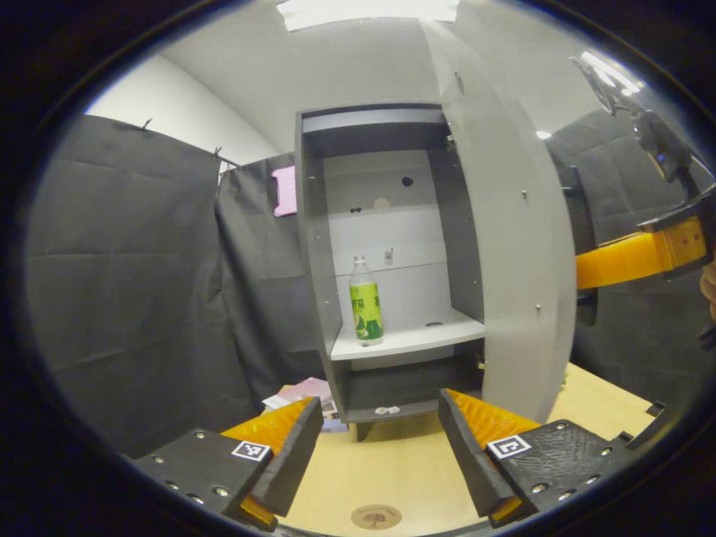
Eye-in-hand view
Between the white cabinet shelf @ (417, 338) and pixel (485, 231), the one more in the foreground is pixel (485, 231).
Of pixel (293, 207) and pixel (388, 275), the camera is closer to pixel (388, 275).
Looking at pixel (240, 306) and pixel (345, 162), what sits nearer the lens is pixel (345, 162).
Of pixel (333, 174) and pixel (233, 289), the one sitting further away is pixel (233, 289).
